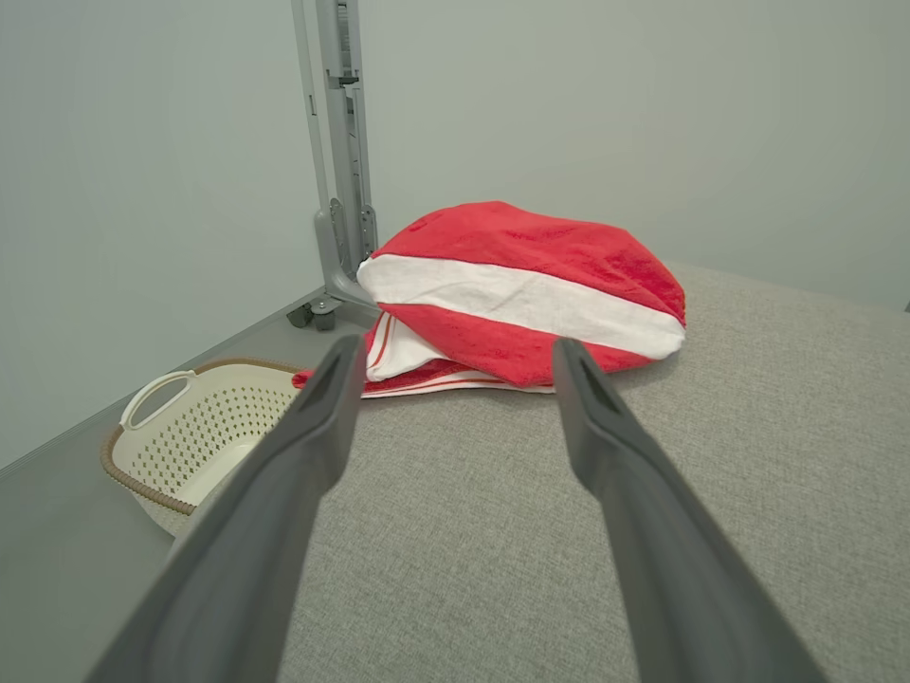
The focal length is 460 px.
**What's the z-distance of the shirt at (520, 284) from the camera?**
Estimated at 30.5 cm.

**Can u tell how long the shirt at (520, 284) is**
21.4 cm end to end.

